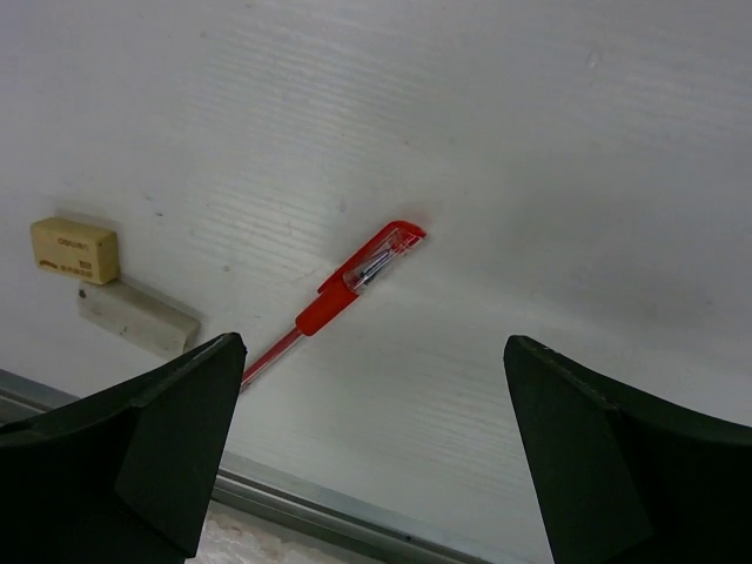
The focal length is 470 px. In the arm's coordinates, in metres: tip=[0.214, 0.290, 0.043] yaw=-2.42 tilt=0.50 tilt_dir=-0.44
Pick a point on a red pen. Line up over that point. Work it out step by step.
Red pen: pixel (397, 237)
Going straight down, the gripper lands at: (394, 294)
Gap right in the picture ≈ 0.003 m
Gap up in the picture ≈ 0.026 m
Picture right, in the arm's axes = (cos(yaw), sin(yaw)) = (cos(-2.42), sin(-2.42)) = (-0.751, -0.661)
Picture up, in the arm's axes = (-sin(yaw), cos(yaw)) = (0.661, -0.751)
Move = gap right × picture right + gap up × picture up = 0.003 × (-0.751, -0.661) + 0.026 × (0.661, -0.751) = (0.015, -0.022) m
Target = tip + move = (0.214, 0.290) + (0.015, -0.022) = (0.229, 0.268) m
Distance to move = √(0.015² + (-0.022)²) = 0.027 m
Lined up before moving (within 0.02 m)? 0.027 ≥ 0.02, so no
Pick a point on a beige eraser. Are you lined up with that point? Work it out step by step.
Beige eraser: pixel (76, 249)
Going straight down, the gripper lands at: (394, 294)
Gap right in the picture ≈ -0.136 m
Gap up in the picture ≈ 0.014 m
Picture right, in the arm's axes = (cos(yaw), sin(yaw)) = (cos(-2.42), sin(-2.42)) = (-0.751, -0.661)
Picture up, in the arm's axes = (-sin(yaw), cos(yaw)) = (0.661, -0.751)
Move = gap right × picture right + gap up × picture up = -0.136 × (-0.751, -0.661) + 0.014 × (0.661, -0.751) = (0.111, 0.079) m
Target = tip + move = (0.214, 0.290) + (0.111, 0.079) = (0.325, 0.369) m
Distance to move = √(0.111² + 0.079²) = 0.136 m
Lined up (within 0.02 m)? 0.136 ≥ 0.02, so no
